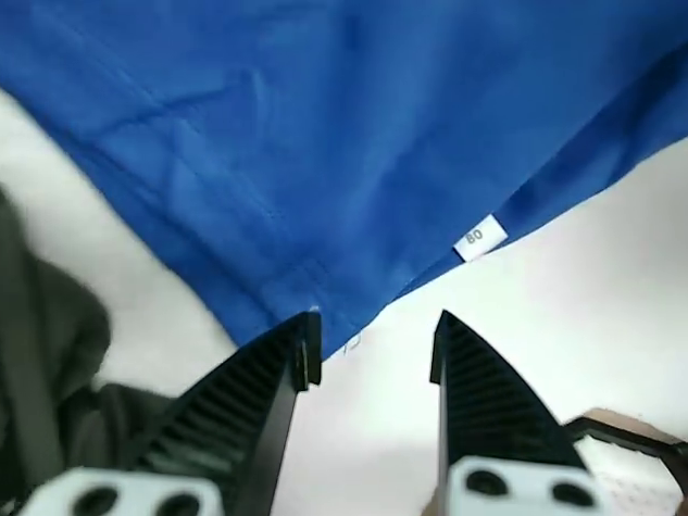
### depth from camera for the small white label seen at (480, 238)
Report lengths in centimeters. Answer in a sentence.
The depth of the small white label seen at (480, 238) is 15.7 centimetres.

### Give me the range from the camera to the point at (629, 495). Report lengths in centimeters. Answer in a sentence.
The distance from the camera to the point at (629, 495) comes out to 21.7 centimetres.

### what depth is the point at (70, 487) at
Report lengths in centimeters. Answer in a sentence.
The range from the camera to the point at (70, 487) is 7.1 centimetres.

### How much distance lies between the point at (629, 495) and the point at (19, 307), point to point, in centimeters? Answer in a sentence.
The straight-line distance between the point at (629, 495) and the point at (19, 307) is 24.8 centimetres.

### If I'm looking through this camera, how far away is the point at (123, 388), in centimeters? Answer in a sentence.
Along the camera's viewing axis, the point at (123, 388) is 17.8 centimetres out.

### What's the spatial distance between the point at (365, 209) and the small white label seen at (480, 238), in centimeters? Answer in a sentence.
The estimated distance from the small white label seen at (480, 238) to the point at (365, 209) is 3.9 centimetres.

